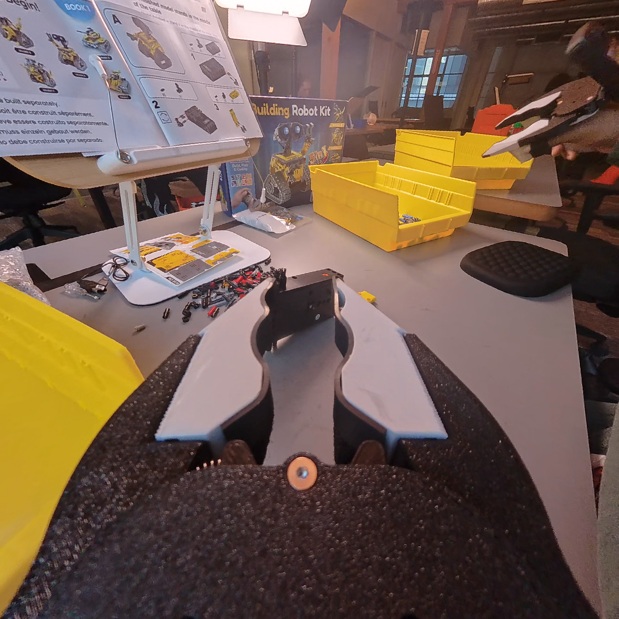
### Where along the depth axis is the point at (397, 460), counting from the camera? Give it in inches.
2.6 inches

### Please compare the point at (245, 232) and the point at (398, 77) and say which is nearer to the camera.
the point at (245, 232)

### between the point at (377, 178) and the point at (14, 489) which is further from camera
the point at (377, 178)

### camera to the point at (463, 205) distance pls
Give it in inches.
20.4 inches

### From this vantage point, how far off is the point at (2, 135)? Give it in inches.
7.6 inches

